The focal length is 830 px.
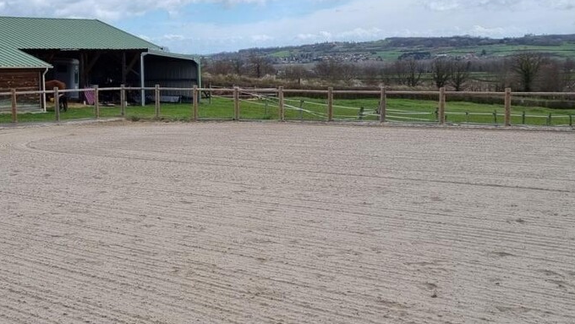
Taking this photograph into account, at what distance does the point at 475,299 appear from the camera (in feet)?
20.4

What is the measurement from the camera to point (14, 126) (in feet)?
78.0

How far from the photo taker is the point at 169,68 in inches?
1501

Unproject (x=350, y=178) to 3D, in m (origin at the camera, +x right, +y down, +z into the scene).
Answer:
(0.92, 0.25, 12.46)

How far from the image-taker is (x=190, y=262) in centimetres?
721

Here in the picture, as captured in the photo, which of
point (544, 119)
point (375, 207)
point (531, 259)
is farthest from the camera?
point (544, 119)

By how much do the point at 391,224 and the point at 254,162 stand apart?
5949 mm

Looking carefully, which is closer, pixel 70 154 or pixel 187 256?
pixel 187 256

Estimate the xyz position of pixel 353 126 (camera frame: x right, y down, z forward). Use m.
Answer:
(1.82, -0.98, 23.47)

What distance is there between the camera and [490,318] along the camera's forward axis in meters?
5.78

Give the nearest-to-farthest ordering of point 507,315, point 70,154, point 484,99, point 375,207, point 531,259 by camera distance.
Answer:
point 507,315 → point 531,259 → point 375,207 → point 70,154 → point 484,99

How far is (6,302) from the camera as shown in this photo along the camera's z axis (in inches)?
237

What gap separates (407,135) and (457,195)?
969 centimetres

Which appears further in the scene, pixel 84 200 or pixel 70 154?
pixel 70 154

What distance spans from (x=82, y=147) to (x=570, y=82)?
36110mm

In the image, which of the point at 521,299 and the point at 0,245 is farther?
the point at 0,245

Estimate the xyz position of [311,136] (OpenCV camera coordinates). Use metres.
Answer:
(0.57, -0.61, 20.40)

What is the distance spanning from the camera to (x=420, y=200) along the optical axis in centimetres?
1048

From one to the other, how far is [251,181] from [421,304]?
638 cm

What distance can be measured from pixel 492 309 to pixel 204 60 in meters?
54.6

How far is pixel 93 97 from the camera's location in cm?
3369

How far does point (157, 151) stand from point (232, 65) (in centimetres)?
4852

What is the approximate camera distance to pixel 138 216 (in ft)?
30.7
